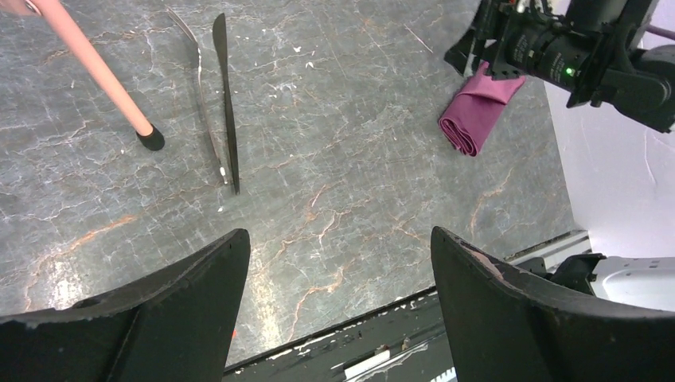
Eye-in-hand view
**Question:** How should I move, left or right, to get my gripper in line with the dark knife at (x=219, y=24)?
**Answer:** left

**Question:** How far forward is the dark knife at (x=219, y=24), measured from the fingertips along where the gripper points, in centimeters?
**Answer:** 31.9 cm

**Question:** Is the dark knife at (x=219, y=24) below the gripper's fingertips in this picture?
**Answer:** no

